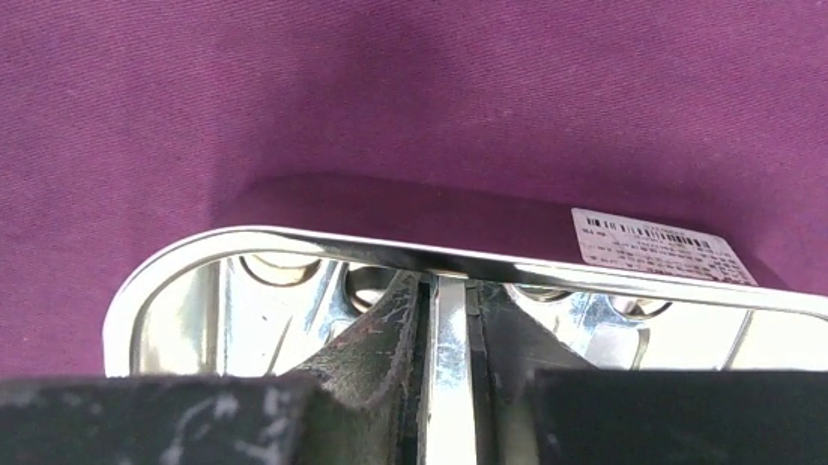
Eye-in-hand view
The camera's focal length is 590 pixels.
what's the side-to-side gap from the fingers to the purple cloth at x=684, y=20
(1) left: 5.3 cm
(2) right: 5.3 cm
2
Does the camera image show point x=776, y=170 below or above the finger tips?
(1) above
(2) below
1
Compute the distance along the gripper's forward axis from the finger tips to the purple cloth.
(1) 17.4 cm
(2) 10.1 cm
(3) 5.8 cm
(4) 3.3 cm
4
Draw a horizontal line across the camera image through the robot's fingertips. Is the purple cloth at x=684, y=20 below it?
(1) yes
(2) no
2
